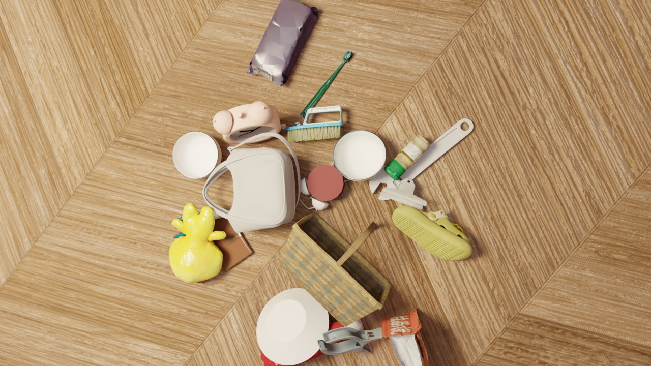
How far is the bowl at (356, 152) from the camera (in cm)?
105.1
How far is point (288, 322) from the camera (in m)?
1.022
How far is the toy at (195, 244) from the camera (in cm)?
108.5
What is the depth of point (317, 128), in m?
1.049
